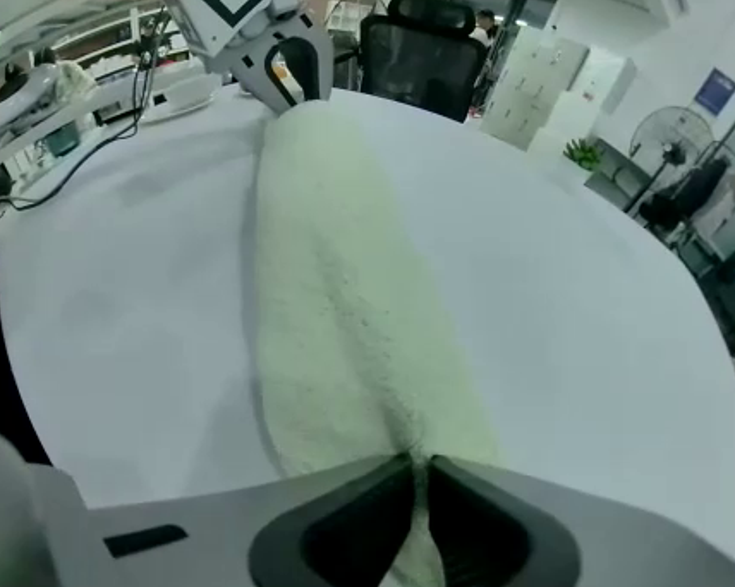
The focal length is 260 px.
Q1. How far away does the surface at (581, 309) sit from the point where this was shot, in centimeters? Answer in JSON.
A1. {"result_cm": 17.0}

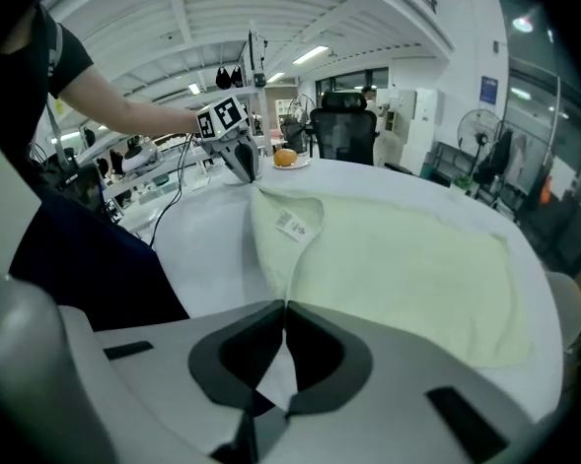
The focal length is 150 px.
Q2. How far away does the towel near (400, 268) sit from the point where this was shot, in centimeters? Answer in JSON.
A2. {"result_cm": 19.8}

